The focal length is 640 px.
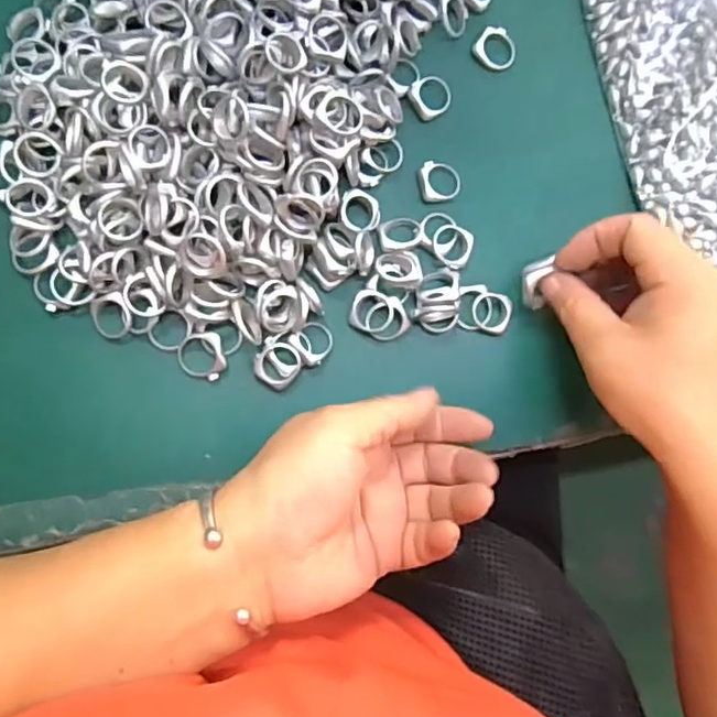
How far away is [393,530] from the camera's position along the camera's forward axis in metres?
0.28

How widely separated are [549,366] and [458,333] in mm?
50

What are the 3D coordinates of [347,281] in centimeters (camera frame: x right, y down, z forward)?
(-0.6, -4.0, 32.8)

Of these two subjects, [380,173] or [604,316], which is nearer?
[604,316]

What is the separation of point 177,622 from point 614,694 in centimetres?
26.0

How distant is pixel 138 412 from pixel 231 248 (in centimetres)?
9.3

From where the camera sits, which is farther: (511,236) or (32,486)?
(511,236)

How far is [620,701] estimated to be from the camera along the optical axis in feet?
1.20

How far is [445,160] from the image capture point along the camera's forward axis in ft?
1.14

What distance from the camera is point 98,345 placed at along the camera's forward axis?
12.32 inches

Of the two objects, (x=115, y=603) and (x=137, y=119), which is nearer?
(x=115, y=603)

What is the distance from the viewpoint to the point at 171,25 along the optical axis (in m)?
0.31

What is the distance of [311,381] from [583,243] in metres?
0.15

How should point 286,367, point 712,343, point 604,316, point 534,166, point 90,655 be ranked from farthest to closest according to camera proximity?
point 534,166, point 286,367, point 604,316, point 712,343, point 90,655

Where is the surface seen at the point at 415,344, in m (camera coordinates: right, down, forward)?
(0.030, -0.008, 0.334)

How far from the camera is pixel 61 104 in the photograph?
30.0cm

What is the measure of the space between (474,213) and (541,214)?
3.8 centimetres

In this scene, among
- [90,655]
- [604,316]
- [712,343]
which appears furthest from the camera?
[604,316]

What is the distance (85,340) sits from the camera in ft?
1.02

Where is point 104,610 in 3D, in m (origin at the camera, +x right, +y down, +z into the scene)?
(-0.089, 0.088, 0.228)

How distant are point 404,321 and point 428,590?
0.16 metres

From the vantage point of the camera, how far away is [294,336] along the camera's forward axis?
1.036 feet

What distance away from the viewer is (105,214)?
0.982 ft
